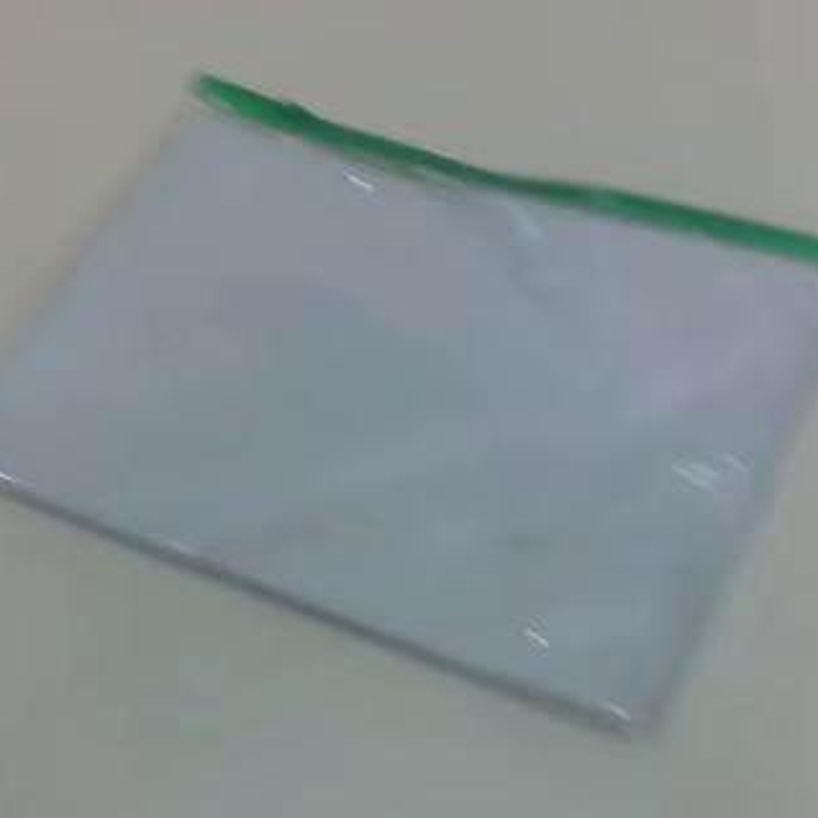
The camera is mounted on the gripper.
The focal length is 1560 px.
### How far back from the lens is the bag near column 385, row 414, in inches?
approx. 24.5 in

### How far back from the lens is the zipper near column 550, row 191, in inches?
approx. 26.5 in

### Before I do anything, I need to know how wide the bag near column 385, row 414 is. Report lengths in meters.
approx. 0.305 m

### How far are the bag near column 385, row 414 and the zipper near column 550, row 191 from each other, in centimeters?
approx. 13.5 cm

